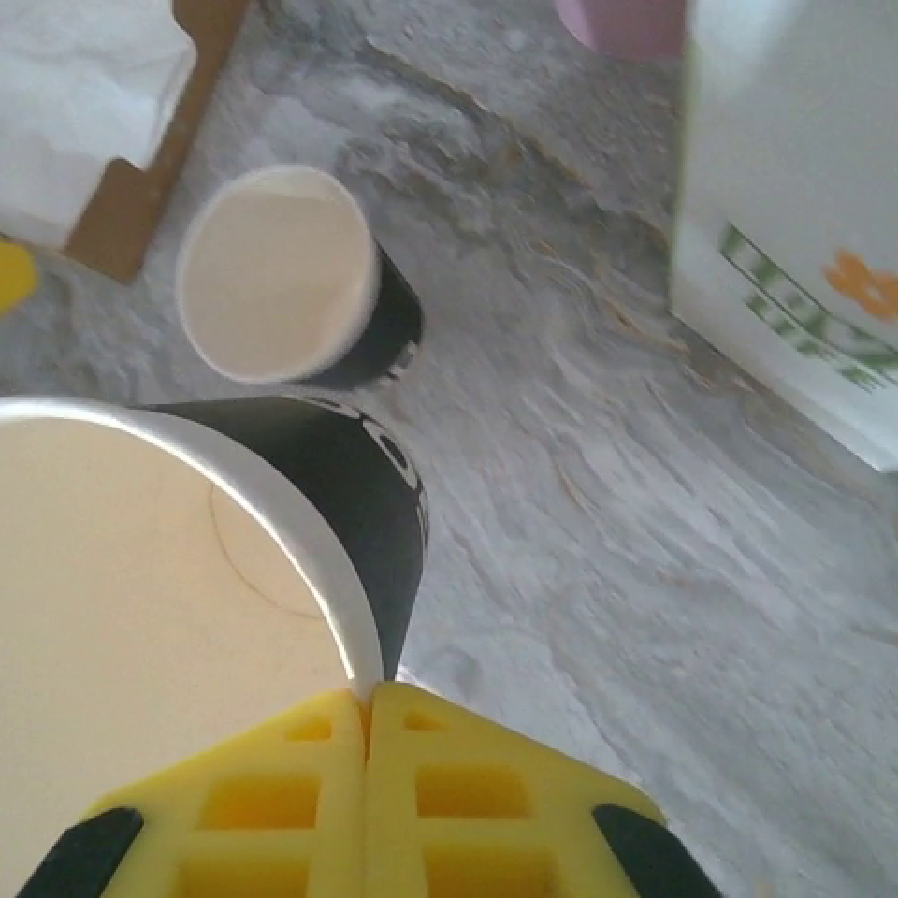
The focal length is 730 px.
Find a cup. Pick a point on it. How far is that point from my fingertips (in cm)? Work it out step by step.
Where the fingertips would meet: pixel (366, 726), depth ≈ 9.3 cm
Cup: pixel (290, 298), depth ≈ 28.7 cm
Forward = object depth − fingertip depth = 28.7 − 9.3 = 19.4 cm
Right of the fingertips ≈ -2.7 cm
Down from the fingertips ≈ -9.5 cm
Distance = √(forward² + right² + down²) = √(19.4² + (-2.7)² + (-9.5)²) = 21.8 cm
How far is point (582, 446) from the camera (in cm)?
34.1
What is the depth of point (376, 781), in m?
0.068
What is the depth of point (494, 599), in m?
0.349
